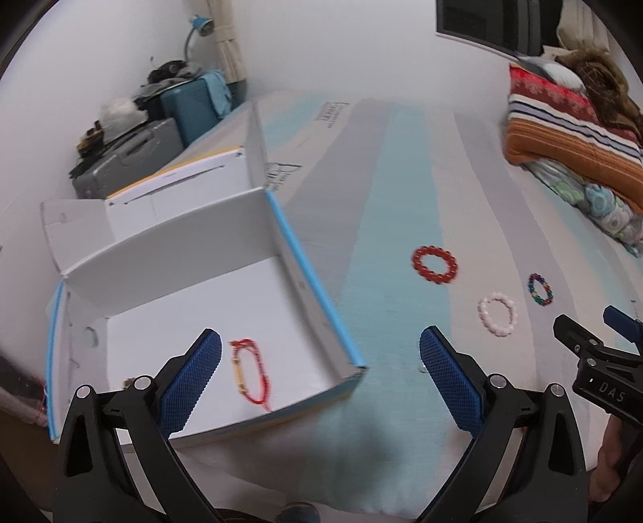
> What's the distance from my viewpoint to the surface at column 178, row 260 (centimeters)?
About 29.7 centimeters from the camera.
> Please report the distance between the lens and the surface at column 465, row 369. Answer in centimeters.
Depth: 7.3 centimeters.
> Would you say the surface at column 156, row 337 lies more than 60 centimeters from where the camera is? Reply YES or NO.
NO
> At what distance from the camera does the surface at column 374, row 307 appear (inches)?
Its depth is about 12.2 inches.
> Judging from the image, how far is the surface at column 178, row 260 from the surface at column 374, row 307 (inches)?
About 10.6 inches apart.
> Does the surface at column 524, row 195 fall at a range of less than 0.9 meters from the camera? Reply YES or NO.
YES
